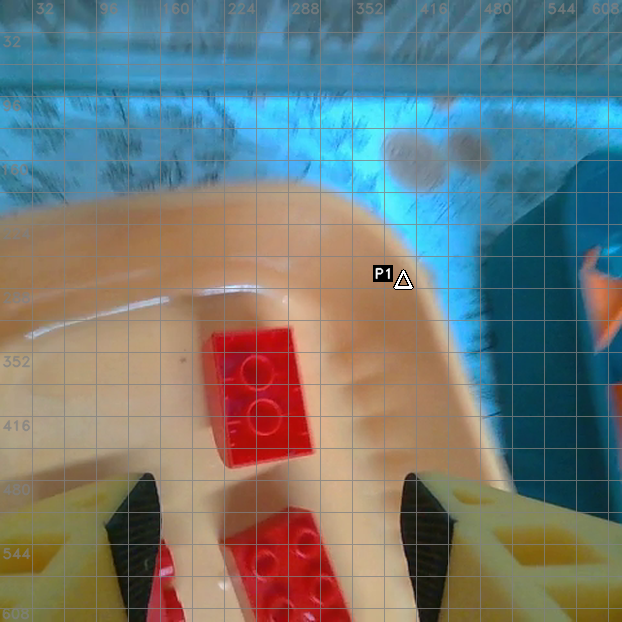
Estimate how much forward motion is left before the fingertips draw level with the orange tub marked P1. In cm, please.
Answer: 9.0
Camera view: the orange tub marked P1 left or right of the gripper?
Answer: right
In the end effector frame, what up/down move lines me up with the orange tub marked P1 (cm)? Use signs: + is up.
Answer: 0.7
